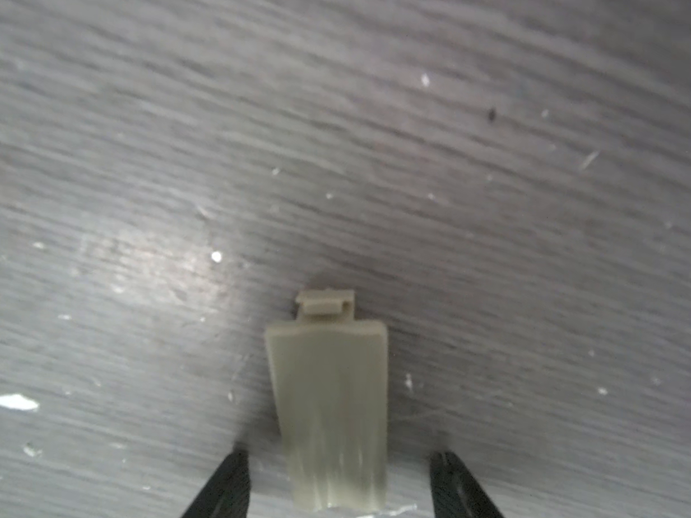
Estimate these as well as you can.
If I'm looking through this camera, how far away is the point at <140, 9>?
2.4 in
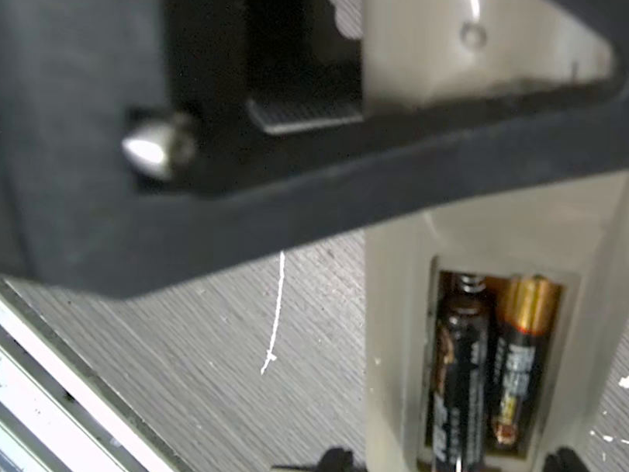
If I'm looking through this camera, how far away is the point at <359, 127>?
2.5 in
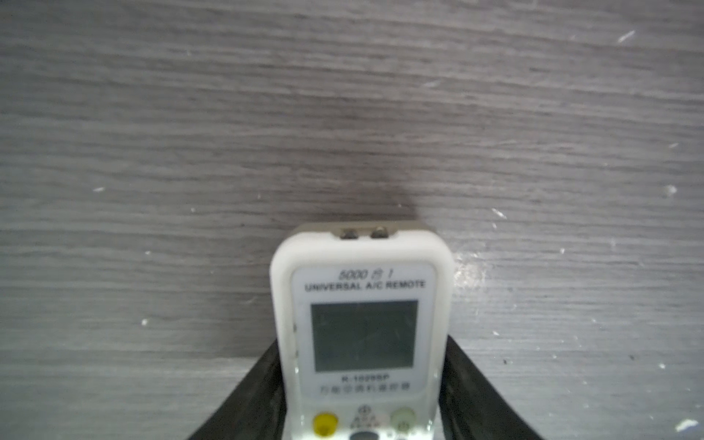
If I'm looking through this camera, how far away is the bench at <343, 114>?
2.8 in
